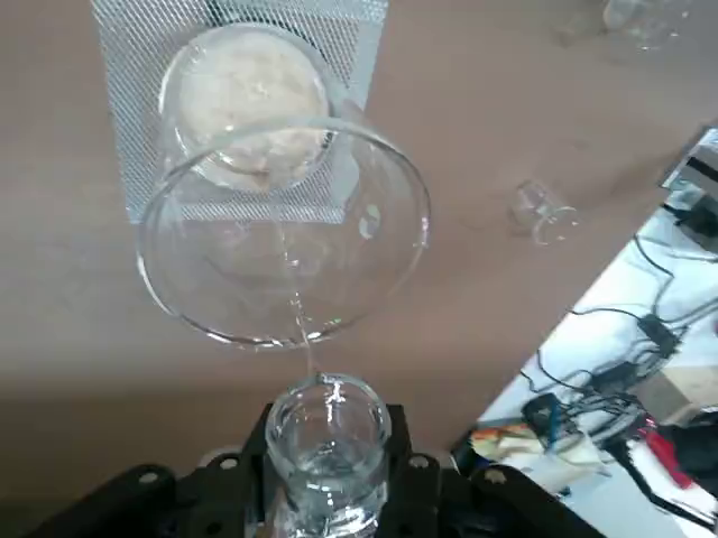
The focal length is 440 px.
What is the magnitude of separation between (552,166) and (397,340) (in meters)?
0.305

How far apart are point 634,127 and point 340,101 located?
0.403 m

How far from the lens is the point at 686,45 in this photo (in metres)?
0.421

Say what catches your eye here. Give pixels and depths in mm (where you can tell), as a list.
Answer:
- wire-mesh stand [137, 107]
- conical flask [285, 229]: 287 mm

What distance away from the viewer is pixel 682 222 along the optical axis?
24.14 inches

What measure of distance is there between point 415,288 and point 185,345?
11.38 inches

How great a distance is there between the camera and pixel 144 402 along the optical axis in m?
0.562

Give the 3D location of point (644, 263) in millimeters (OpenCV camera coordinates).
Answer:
(443, -11, 673)

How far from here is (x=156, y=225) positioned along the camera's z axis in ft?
0.406

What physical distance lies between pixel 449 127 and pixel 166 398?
48.4 cm

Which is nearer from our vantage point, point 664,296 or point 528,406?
point 664,296

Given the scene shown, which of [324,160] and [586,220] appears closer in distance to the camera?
[324,160]

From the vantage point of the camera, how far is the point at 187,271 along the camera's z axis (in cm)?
15.5

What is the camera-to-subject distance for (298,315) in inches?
8.39

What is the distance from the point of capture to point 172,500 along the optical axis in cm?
10.0

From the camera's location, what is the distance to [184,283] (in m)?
0.149

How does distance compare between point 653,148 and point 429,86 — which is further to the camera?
point 653,148

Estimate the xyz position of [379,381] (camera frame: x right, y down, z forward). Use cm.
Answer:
(3.0, 17.5, 68.6)
